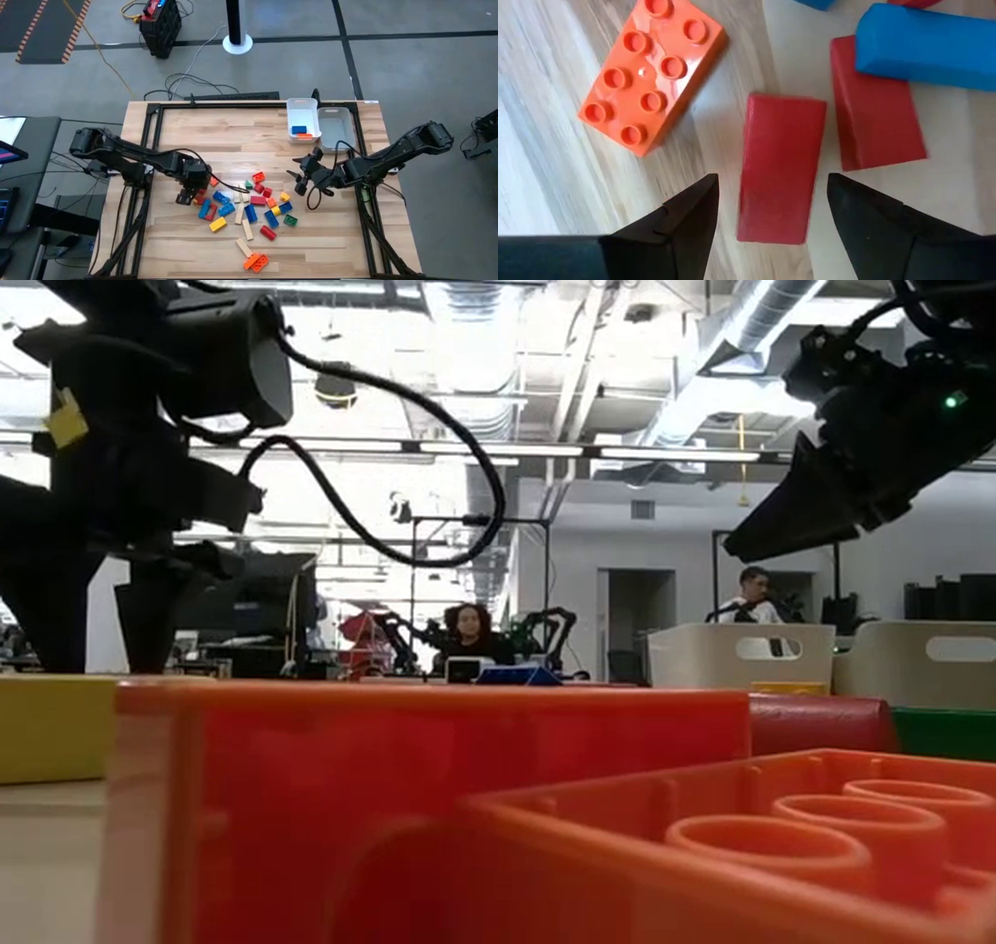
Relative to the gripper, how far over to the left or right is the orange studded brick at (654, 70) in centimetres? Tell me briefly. For the orange studded brick at (654, 70): 4.6 cm left.
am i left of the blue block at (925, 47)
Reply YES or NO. YES
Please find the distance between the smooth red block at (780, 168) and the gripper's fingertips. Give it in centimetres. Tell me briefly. 1.8 cm.
